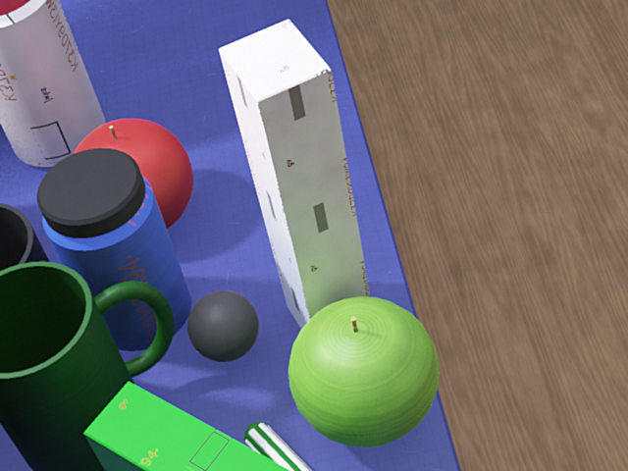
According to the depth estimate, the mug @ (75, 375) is 56.5 cm from the camera.
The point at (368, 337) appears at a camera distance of 57.1 cm.
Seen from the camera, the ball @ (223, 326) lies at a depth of 63.7 cm.
